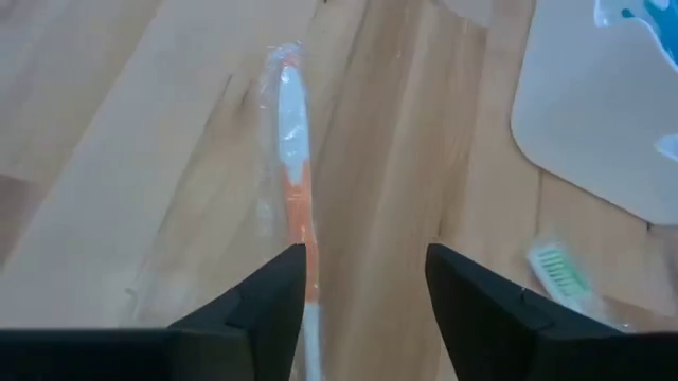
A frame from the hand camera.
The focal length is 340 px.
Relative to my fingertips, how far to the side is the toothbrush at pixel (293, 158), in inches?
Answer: left: 1.3 in
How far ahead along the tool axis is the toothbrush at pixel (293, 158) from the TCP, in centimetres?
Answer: 6.1 cm
